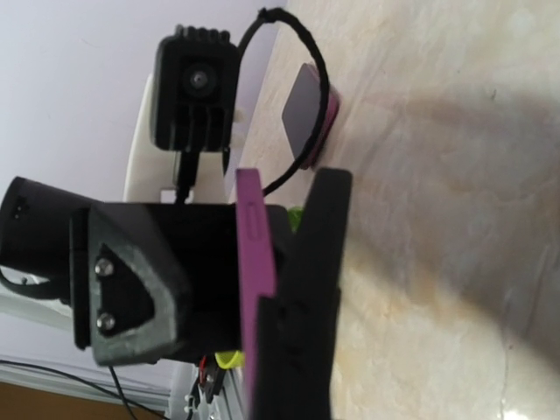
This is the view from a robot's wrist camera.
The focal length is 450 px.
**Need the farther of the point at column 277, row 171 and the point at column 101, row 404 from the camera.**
point at column 101, row 404

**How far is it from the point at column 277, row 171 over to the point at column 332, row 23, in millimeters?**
174

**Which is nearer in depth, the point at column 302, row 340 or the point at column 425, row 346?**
point at column 302, row 340

